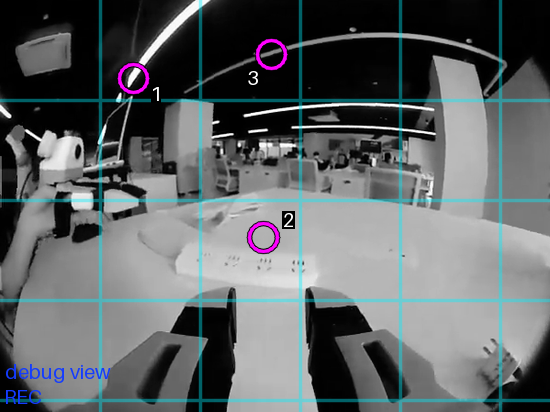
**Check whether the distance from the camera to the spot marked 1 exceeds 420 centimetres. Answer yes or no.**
no

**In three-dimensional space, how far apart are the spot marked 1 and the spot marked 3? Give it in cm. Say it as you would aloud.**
two hundred forty-eight centimetres

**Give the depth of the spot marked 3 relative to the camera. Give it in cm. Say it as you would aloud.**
two hundred thirty-eight centimetres

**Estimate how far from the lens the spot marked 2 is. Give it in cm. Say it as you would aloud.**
forty-one centimetres

